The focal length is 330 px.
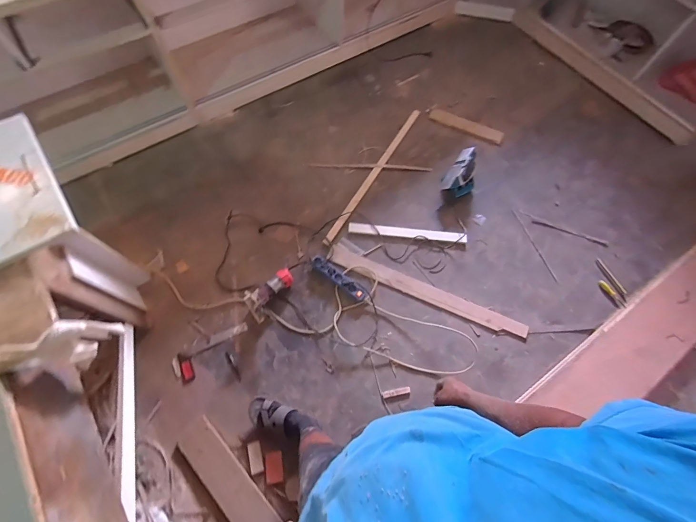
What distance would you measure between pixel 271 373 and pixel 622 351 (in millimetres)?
1634

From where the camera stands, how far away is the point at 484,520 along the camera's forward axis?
23.8 centimetres

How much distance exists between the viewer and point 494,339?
1.578 metres

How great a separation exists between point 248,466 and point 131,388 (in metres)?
0.539

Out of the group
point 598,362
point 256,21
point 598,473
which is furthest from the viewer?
point 256,21

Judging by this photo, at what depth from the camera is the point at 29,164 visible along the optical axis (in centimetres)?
78.0

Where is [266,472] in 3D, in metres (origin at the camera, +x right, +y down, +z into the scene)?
(-0.319, 0.832, 1.285)

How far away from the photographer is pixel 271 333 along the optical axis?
148.7cm

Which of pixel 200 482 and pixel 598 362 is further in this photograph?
pixel 598 362

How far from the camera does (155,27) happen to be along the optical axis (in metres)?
1.556

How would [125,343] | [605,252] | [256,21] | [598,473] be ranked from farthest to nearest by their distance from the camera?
[256,21] → [605,252] → [125,343] → [598,473]

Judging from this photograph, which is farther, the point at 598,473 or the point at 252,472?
the point at 252,472

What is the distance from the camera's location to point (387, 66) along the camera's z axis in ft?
7.172

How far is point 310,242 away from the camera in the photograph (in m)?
1.658

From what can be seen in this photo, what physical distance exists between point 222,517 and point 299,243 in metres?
1.160

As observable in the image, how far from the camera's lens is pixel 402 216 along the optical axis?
179.4 cm

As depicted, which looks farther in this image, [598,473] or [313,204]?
[313,204]

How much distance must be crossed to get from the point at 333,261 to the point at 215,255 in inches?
23.42

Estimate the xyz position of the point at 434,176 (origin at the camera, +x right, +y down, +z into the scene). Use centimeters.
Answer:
(49.4, -48.0, 186.9)

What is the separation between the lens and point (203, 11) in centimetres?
173.7

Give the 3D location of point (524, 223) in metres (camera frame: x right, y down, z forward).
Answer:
(0.990, -0.212, 1.830)

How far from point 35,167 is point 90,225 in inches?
41.09

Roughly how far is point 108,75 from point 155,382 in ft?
5.784
